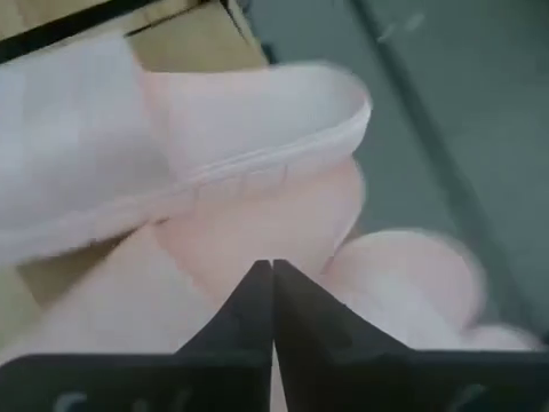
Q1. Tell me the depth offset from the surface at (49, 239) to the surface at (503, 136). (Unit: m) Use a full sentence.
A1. The offset in depth of the surface at (503, 136) relative to the surface at (49, 239) is 1.60 meters.

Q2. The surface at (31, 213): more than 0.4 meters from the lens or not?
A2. no

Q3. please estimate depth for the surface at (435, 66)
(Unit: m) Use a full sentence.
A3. The surface at (435, 66) lies at roughly 1.69 meters from the camera.

